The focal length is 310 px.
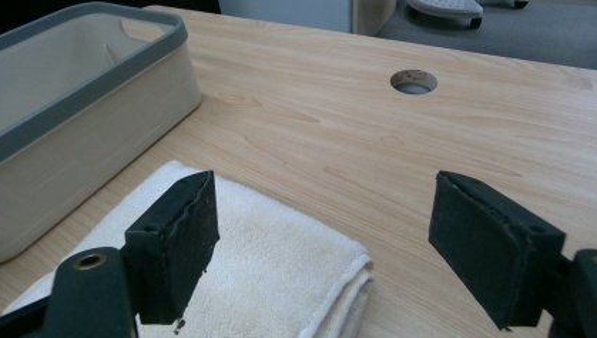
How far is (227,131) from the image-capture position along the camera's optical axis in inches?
12.27

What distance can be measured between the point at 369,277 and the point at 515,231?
0.332 feet

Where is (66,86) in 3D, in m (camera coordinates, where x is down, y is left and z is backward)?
(-0.102, 0.287, -0.378)

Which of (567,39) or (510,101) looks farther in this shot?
(567,39)

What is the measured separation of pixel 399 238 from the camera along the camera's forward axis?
8.38 inches

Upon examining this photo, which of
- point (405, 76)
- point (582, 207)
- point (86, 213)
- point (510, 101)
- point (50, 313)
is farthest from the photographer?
point (405, 76)

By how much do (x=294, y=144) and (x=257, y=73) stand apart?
0.473 ft

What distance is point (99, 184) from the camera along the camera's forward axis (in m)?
0.270

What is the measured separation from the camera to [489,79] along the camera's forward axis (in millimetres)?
325

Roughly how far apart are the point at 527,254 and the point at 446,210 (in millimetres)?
27

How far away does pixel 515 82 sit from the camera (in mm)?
318

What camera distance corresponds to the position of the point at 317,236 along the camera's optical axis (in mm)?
167

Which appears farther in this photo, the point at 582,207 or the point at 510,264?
the point at 582,207

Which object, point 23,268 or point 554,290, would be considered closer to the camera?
point 554,290

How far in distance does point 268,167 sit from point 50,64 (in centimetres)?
30.2

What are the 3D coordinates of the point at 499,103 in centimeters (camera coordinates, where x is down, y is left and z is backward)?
(-6.3, -19.4, -29.8)

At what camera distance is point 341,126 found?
11.75 inches

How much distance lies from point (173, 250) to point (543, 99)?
35.8cm

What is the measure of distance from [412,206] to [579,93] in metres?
0.219

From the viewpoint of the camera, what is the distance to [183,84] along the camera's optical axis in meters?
0.311

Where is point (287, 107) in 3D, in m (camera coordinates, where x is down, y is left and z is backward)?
(-0.065, 0.012, -0.328)

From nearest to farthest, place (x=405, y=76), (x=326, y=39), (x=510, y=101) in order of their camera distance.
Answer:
(x=510, y=101), (x=405, y=76), (x=326, y=39)

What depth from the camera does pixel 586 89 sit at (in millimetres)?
298
